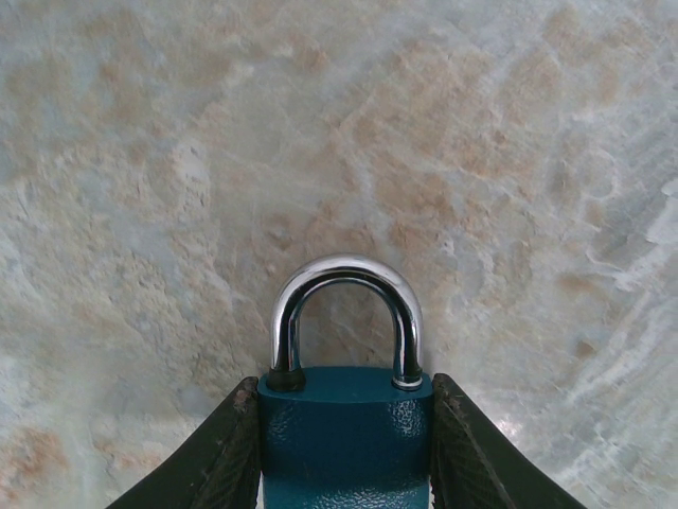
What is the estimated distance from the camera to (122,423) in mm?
98

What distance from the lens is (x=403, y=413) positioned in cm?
7.4

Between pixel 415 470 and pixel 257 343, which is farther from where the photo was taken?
pixel 257 343

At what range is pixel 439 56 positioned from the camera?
0.274 feet

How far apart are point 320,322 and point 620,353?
0.242 feet

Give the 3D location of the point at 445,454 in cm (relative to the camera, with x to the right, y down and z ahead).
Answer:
(1.6, 2.9, 6.2)

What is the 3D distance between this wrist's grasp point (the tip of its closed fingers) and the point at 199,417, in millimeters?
35

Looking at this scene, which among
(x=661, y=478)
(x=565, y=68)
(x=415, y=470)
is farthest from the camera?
(x=661, y=478)

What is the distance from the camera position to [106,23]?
7.9cm

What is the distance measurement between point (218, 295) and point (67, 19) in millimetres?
61

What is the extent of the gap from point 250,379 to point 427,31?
0.08 meters

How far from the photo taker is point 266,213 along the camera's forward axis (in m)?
0.09

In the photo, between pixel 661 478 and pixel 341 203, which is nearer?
pixel 341 203

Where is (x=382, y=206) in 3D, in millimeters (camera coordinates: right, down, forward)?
(10, -11, 90)

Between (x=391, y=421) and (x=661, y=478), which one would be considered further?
(x=661, y=478)

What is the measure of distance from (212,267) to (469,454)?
6.2 centimetres

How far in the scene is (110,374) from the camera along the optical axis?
95 mm

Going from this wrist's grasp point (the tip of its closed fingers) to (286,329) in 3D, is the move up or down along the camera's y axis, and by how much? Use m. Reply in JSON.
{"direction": "up", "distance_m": 0.018}

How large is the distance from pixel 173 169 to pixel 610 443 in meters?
0.13

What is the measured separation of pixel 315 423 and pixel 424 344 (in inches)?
1.27

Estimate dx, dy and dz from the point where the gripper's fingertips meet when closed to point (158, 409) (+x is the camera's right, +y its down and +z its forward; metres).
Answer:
(-0.044, 0.003, 0.002)

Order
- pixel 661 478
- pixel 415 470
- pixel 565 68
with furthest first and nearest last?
pixel 661 478, pixel 565 68, pixel 415 470

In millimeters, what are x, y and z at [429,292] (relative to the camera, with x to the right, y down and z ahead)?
(21, 8, 94)

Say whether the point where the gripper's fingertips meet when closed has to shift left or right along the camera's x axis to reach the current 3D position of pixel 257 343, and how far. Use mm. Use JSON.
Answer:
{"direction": "left", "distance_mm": 20}

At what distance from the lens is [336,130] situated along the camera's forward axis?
86mm

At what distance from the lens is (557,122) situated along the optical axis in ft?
0.29

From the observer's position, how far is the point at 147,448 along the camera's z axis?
9.9 centimetres
